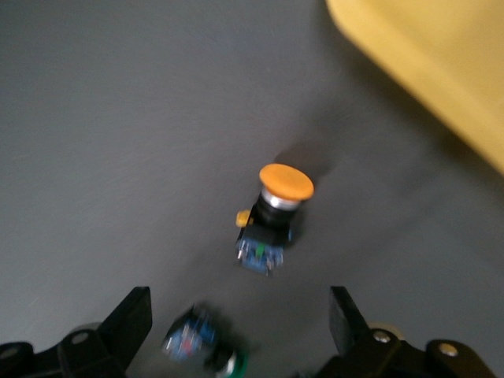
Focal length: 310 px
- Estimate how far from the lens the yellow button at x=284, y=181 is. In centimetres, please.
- 21.1 centimetres.
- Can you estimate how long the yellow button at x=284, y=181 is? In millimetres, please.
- 39 millimetres.
